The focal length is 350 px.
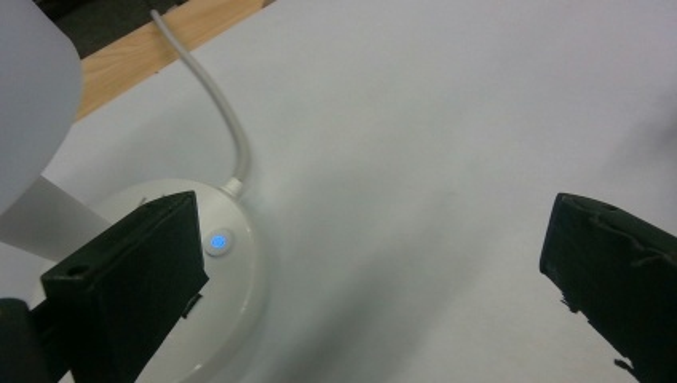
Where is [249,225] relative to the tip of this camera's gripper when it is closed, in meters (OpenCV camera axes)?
(-0.058, 0.011, 0.077)

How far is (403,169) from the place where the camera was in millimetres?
237

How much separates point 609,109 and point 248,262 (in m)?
0.276

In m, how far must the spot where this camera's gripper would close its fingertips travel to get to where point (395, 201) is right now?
0.116

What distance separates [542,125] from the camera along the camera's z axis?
0.251m

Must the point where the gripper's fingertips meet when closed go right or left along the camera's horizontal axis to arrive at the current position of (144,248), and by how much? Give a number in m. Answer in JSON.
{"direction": "left", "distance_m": 0.047}

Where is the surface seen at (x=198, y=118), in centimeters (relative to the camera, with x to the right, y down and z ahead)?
(-10.7, -5.6, 26.5)

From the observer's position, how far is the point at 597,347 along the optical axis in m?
0.181

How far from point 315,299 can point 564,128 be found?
212 mm

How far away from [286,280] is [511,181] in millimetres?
159

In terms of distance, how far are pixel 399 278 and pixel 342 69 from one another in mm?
175

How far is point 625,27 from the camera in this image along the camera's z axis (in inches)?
11.60

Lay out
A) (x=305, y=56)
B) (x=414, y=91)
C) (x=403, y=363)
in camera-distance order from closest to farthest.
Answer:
1. (x=403, y=363)
2. (x=414, y=91)
3. (x=305, y=56)

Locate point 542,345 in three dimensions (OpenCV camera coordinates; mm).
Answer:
(108, 82, 183)

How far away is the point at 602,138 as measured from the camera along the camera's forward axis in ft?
0.797

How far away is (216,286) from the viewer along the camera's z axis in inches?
6.86

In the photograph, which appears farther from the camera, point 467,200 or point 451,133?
point 451,133

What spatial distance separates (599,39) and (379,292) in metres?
0.286

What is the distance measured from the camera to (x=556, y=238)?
81mm

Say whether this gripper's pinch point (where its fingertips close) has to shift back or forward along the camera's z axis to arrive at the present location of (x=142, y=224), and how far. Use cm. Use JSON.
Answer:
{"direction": "back", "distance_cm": 4.3}

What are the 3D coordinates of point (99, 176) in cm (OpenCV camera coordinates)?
(-17.0, -1.1, 24.5)

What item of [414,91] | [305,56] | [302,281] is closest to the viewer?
[302,281]

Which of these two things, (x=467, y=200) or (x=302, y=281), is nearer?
(x=302, y=281)

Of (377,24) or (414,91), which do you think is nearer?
(414,91)

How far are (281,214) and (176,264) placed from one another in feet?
0.487

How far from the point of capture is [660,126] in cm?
24.5

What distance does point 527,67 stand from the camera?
27.8 centimetres
